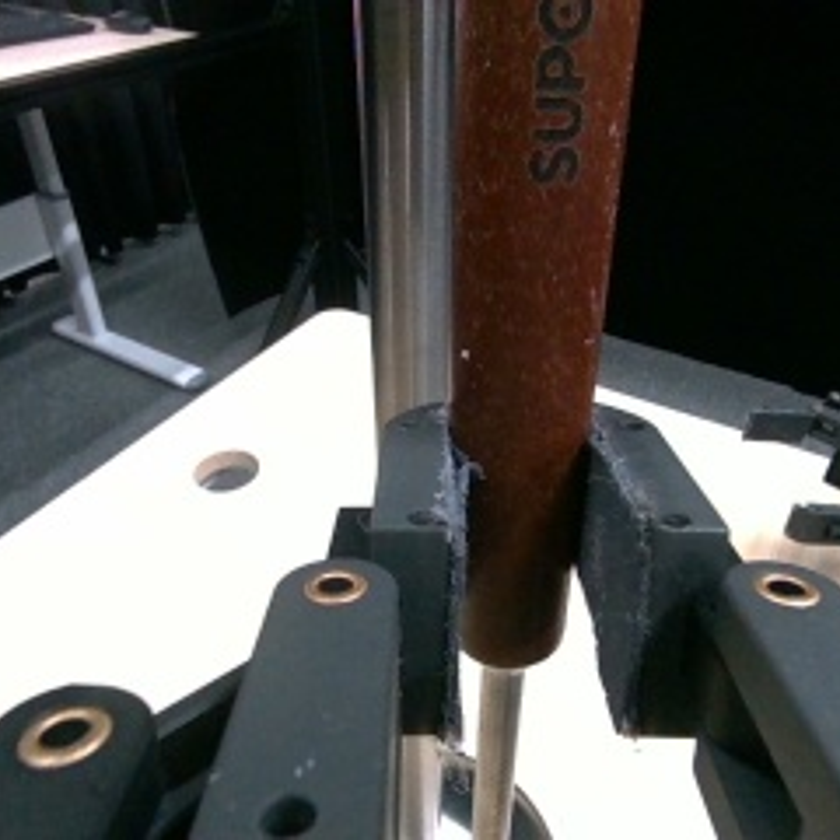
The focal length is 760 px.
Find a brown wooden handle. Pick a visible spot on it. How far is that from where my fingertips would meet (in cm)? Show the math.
Where the fingertips would meet: pixel (513, 470), depth: about 11.4 cm
Brown wooden handle: pixel (544, 61), depth: about 7.3 cm
Ahead = object depth - fingertip depth = 7.3 - 11.4 = -4.1 cm
Right of the fingertips: about 0.0 cm
Down from the fingertips: about -4.2 cm
Distance = sqrt(ahead^2 + right^2 + down^2) = sqrt((-4.1)^2 + 0.0^2 + (-4.2)^2) = 5.9 cm
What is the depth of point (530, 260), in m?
0.082
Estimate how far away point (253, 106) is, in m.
1.513
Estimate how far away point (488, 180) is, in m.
0.080
